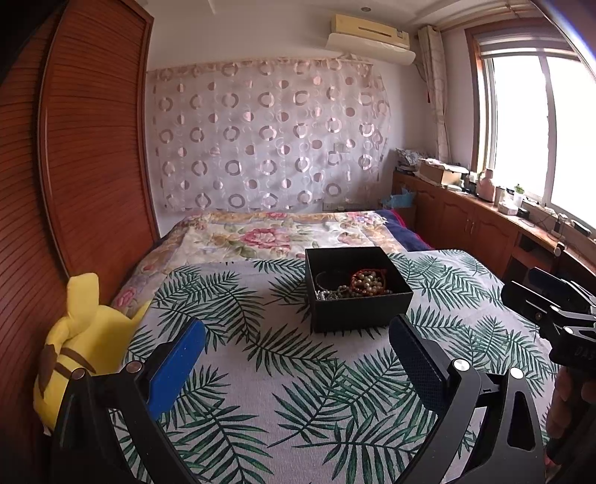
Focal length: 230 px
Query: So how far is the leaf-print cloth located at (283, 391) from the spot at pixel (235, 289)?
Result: 0.20 m
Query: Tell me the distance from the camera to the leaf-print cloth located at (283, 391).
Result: 0.21 m
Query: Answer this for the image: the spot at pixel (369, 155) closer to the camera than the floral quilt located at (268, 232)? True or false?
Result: False
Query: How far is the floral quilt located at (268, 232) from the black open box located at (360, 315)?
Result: 1.07 m
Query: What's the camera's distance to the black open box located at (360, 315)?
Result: 0.27 m
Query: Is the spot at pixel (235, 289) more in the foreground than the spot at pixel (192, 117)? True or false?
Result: True
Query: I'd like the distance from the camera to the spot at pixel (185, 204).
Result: 2.02 m
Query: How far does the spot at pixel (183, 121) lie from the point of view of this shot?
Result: 1.66 m
